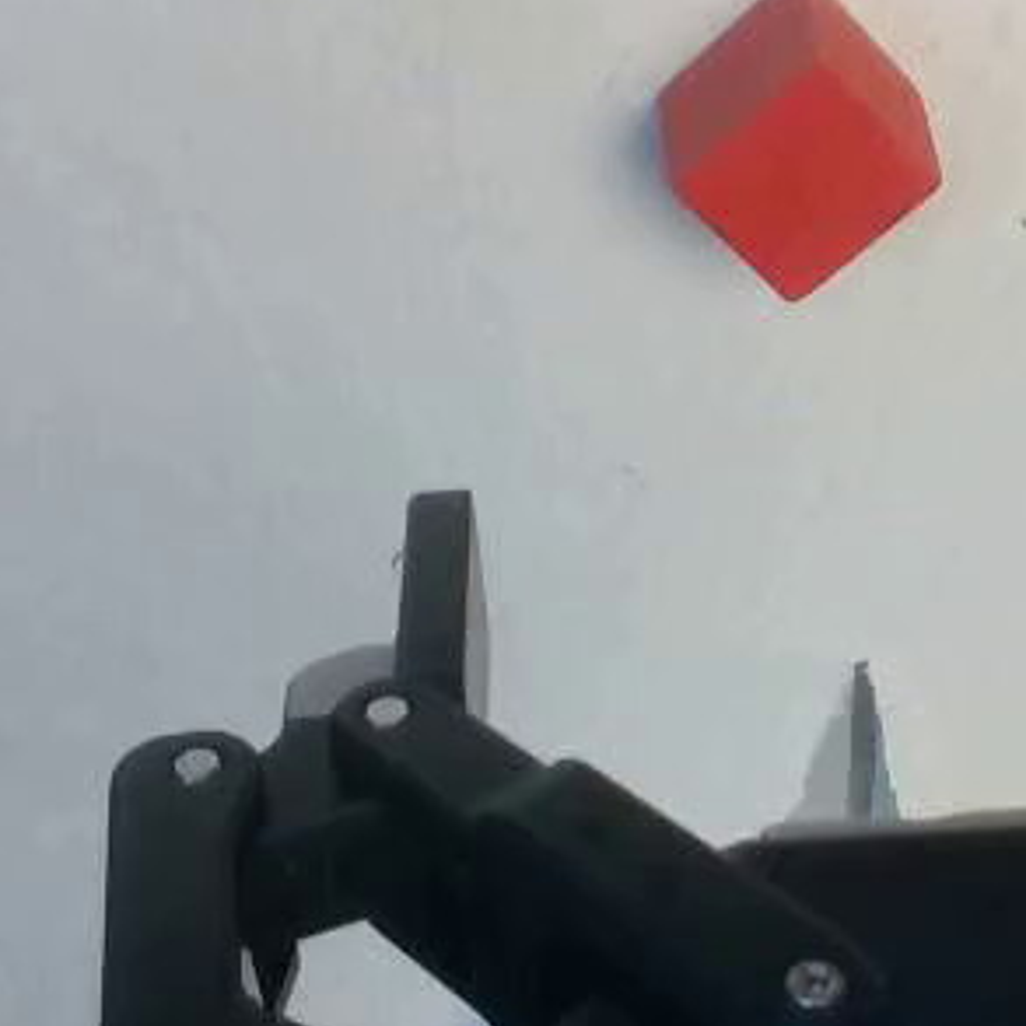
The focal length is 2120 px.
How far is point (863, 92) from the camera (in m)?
0.513
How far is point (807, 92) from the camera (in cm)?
50.8
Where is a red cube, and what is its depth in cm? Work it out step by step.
Pixel: (793, 131)
Edge pixels: (709, 46), (881, 235)
Apparent span = sqrt((881 - 709)^2 + (235 - 46)^2) = 256 px
True span ≈ 6.7 cm
Distance from the camera = focal length * true span / apparent span = 2120 * 6.7 / 256 = 55.5 cm
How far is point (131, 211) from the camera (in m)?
0.584
